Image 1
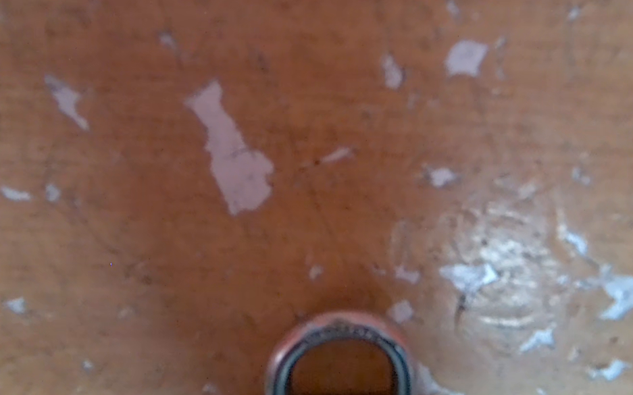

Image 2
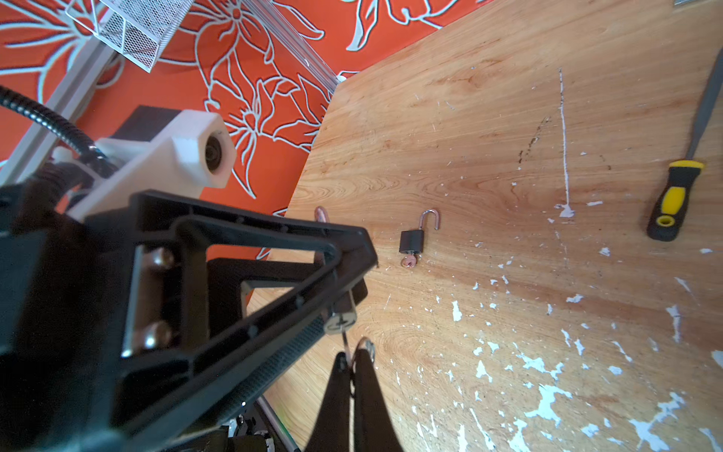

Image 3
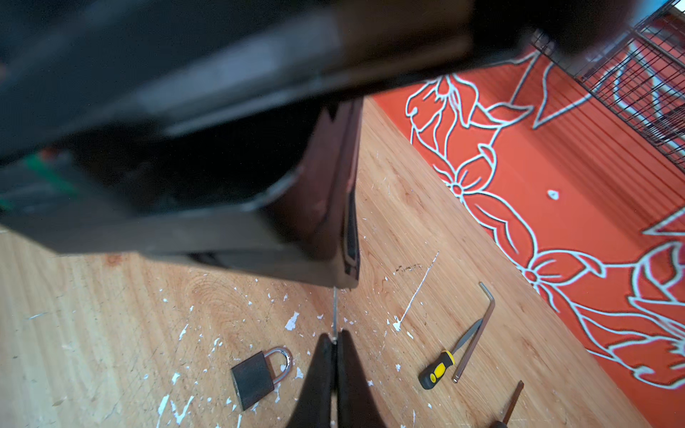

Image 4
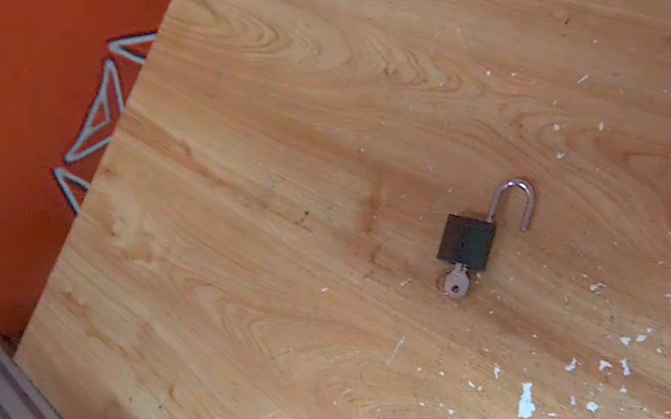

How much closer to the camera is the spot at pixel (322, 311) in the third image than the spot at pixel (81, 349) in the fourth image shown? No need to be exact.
26 centimeters.
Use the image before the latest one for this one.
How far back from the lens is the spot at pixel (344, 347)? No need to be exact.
Approximately 8 centimeters.
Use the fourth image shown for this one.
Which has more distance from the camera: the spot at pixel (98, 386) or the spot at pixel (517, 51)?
The spot at pixel (98, 386).
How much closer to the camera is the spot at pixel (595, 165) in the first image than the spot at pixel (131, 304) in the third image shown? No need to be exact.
14 centimeters.
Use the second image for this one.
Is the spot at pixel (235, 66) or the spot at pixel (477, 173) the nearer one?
The spot at pixel (477, 173).
